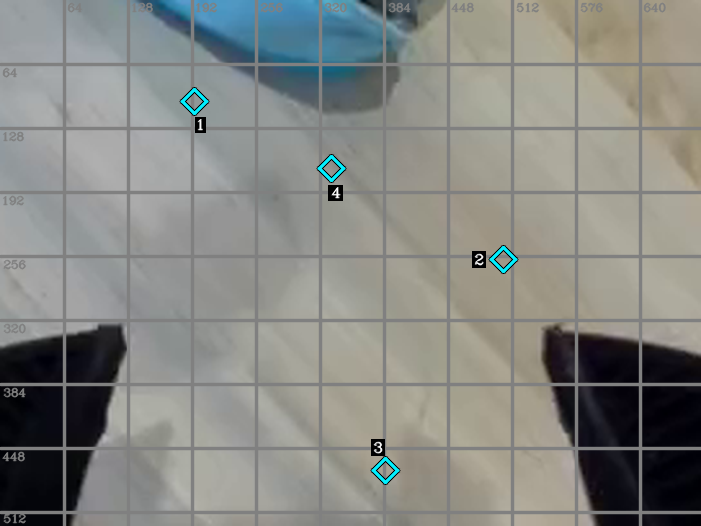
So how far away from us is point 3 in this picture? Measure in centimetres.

Approx. 41.0cm

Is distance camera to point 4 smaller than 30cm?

No

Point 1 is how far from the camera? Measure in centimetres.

Approx. 41.7cm

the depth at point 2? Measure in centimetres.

Approx. 43.9cm

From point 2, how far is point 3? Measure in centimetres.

Approx. 11.1cm

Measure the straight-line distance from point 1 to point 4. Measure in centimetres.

Approx. 6.8cm

